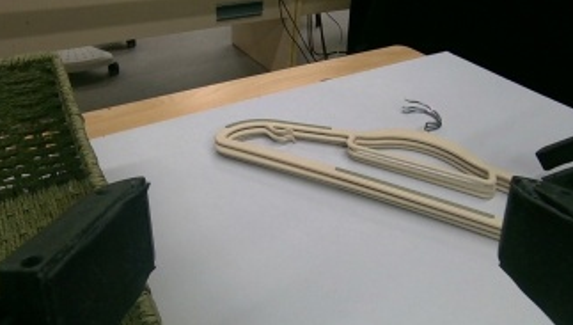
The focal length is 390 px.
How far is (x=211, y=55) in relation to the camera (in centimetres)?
211.6

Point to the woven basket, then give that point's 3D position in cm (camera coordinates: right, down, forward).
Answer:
[0,144], at (-23.4, -1.5, 31.2)

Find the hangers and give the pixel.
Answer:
(371, 146)

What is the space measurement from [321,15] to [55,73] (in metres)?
1.983

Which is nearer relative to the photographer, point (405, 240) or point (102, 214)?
point (102, 214)

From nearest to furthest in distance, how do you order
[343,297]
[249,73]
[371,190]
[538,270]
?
[538,270] → [343,297] → [371,190] → [249,73]

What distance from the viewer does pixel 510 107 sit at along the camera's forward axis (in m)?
0.549

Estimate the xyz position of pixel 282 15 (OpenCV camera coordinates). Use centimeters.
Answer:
(-1.6, -64.8, 170.6)

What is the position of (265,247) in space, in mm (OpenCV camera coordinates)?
(-18, 70, 317)

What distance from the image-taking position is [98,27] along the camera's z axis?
1.328m

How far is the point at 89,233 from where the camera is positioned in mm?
69

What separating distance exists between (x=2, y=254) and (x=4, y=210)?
52mm

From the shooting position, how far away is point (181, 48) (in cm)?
216.0

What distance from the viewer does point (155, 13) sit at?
4.611 feet

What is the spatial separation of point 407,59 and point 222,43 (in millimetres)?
1735

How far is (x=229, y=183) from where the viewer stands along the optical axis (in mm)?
377

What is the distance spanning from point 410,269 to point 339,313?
7.5 cm

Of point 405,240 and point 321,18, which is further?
point 321,18

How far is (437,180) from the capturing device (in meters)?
0.400
